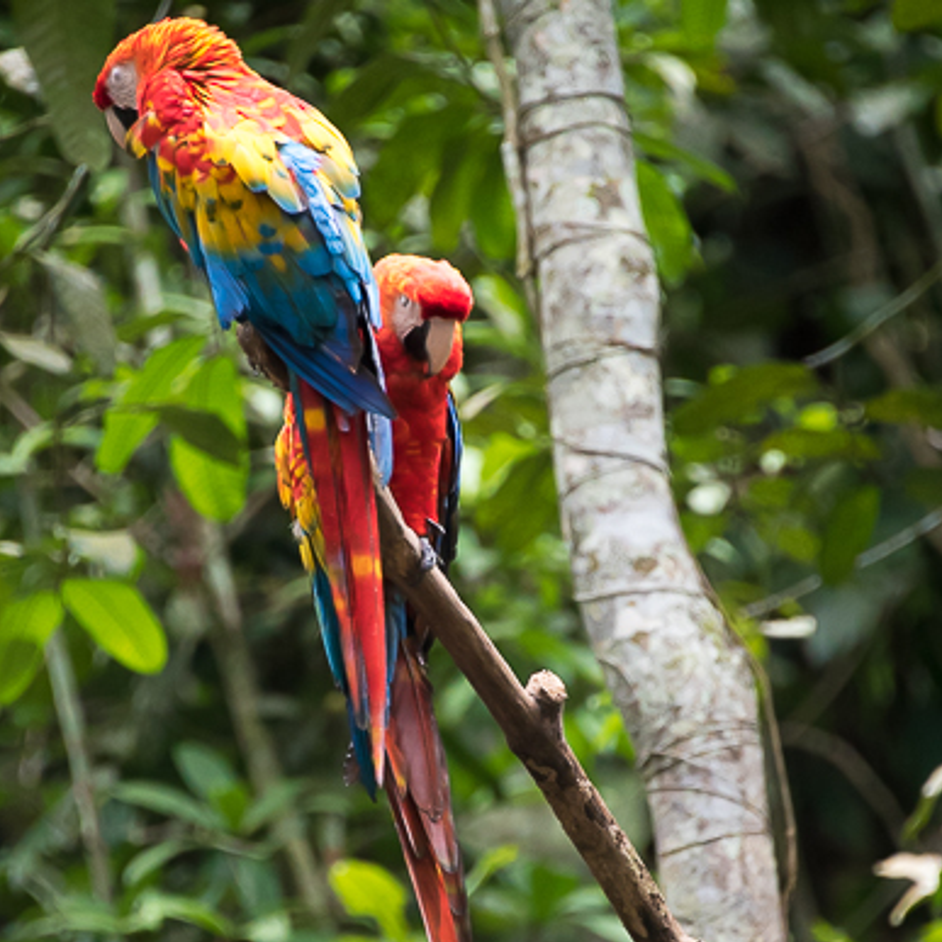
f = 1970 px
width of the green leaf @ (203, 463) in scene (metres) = 0.08
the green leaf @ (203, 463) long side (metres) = 0.18
